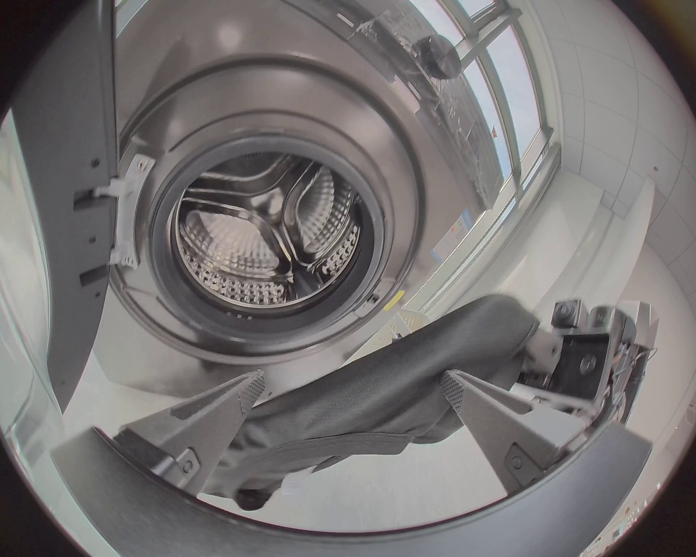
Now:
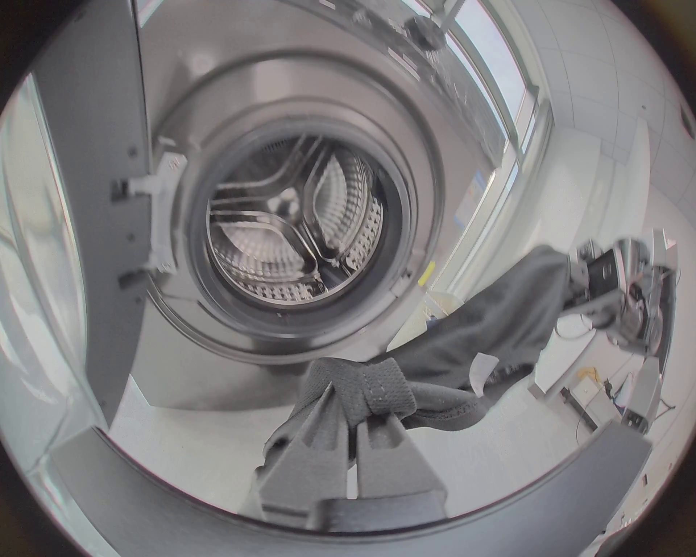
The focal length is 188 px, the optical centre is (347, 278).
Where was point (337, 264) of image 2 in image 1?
[312, 270]
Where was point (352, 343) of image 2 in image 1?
[307, 355]
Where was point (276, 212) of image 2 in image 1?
[257, 210]
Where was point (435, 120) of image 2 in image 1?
[429, 153]
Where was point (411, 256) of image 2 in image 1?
[379, 283]
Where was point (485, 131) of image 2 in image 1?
[483, 172]
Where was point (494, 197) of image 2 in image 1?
[485, 228]
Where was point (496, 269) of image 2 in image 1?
[473, 297]
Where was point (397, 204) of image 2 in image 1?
[371, 232]
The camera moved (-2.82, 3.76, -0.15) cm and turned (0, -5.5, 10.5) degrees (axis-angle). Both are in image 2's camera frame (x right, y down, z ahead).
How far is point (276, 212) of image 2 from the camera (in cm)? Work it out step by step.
In image 1: (257, 210)
Lens distortion: too large to triangulate
Depth by eye ≈ 46.6 cm
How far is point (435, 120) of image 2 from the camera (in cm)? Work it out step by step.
In image 1: (429, 153)
Lens distortion: too large to triangulate
Depth by eye ≈ 20.3 cm
